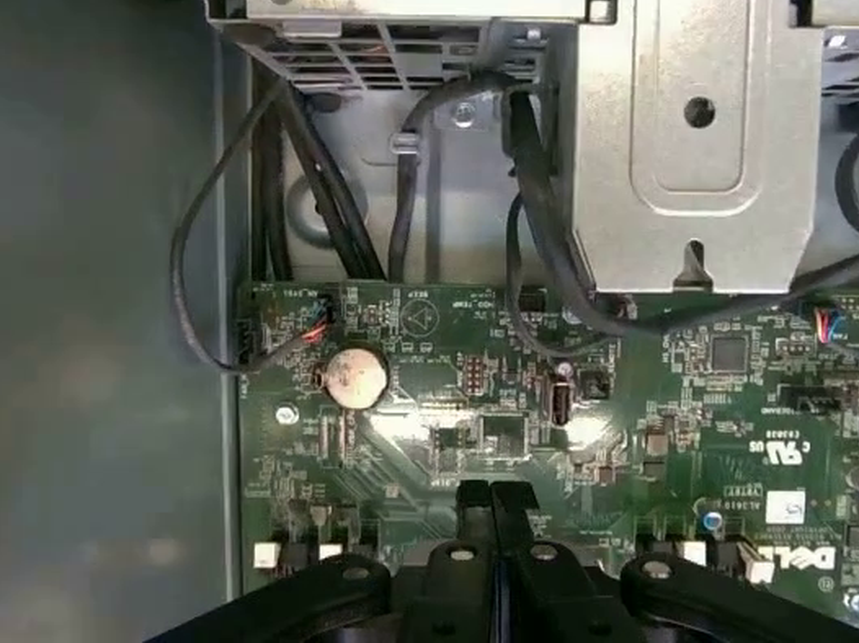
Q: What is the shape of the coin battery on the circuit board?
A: Round and flat
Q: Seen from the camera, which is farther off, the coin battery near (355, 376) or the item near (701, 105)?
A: The coin battery.
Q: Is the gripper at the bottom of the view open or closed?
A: Closed
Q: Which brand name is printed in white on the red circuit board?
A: The board is green; it reads DELL.
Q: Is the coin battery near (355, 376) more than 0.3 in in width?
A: Yes.
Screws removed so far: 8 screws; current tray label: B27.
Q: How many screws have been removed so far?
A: 8 screws
